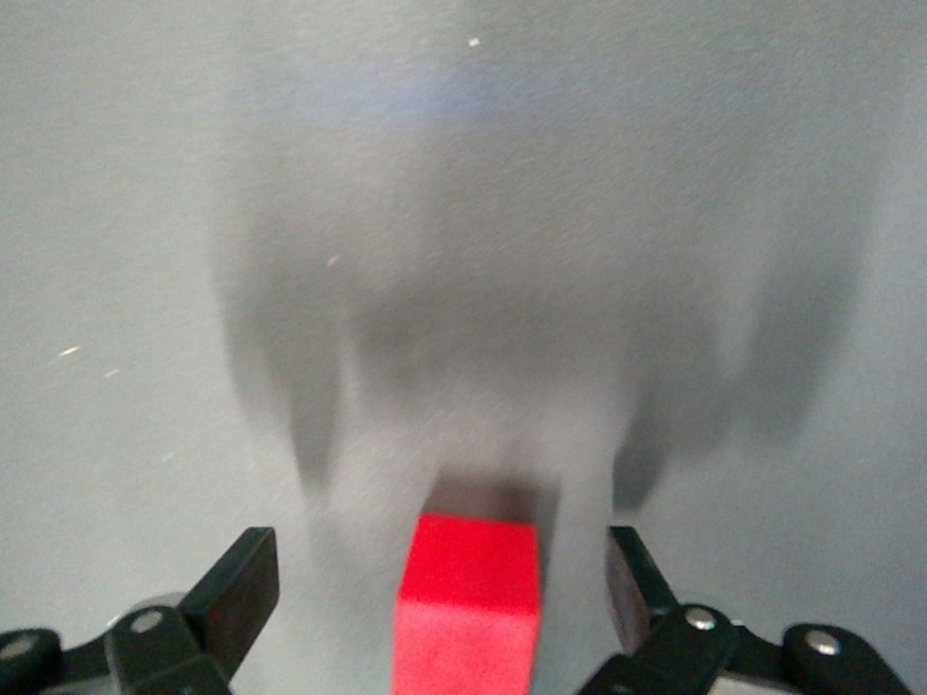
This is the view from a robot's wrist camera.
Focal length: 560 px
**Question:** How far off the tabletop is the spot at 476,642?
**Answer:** Approximately 3.7 cm.

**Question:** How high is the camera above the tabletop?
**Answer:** Approximately 13.9 cm.

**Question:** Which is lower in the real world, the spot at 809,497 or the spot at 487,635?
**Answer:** The spot at 809,497.

